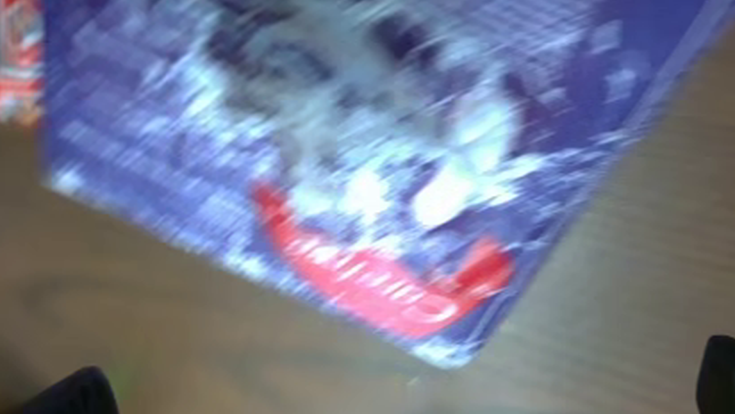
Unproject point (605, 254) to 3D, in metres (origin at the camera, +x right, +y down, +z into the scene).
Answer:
(0.074, 0.015, 0.176)

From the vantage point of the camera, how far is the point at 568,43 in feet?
0.29

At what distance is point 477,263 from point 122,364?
246 millimetres

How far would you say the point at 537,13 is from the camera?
8.6 cm

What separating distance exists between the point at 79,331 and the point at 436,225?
24.9cm

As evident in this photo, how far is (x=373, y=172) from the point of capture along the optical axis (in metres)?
0.11

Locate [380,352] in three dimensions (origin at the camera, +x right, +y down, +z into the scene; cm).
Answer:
(0.6, 5.9, 23.6)

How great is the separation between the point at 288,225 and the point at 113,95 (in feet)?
0.15

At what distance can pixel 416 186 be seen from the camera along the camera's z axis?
108mm

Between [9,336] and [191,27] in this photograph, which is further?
[9,336]

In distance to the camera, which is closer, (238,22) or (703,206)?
(238,22)

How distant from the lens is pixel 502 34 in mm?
89

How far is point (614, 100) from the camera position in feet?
0.30

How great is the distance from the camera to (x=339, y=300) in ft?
0.47

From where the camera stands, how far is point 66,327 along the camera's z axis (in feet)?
0.98

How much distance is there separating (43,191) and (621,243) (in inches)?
8.71

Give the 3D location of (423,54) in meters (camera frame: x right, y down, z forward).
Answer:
(0.009, -0.025, 0.094)

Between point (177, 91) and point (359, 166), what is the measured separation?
40 mm

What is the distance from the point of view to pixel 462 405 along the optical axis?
24.0 centimetres

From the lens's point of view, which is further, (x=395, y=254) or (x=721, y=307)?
(x=721, y=307)

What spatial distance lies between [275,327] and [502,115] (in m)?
0.18

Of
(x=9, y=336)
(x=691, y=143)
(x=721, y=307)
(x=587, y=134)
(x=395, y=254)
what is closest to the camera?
(x=587, y=134)

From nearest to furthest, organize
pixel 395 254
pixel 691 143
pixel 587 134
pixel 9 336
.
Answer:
1. pixel 587 134
2. pixel 395 254
3. pixel 691 143
4. pixel 9 336
